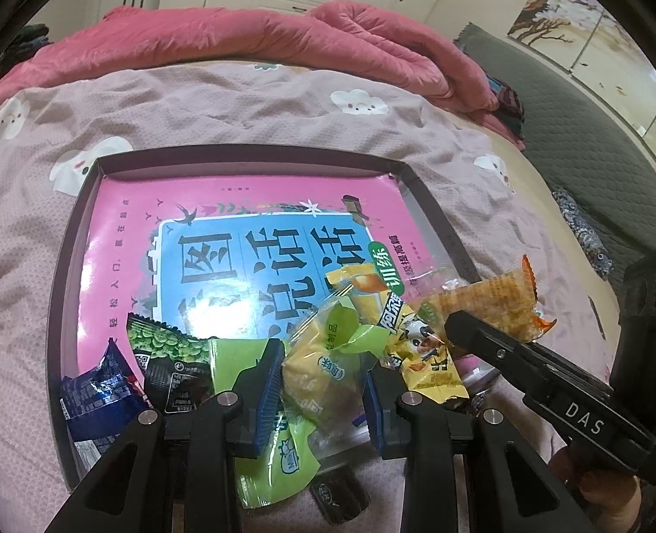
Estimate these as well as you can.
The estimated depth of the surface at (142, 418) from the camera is 59 millimeters.
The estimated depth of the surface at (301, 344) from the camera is 108 millimeters.
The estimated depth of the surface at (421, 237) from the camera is 250 millimeters.
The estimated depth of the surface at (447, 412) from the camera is 72 millimeters.
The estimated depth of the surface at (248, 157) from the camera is 212 millimeters.
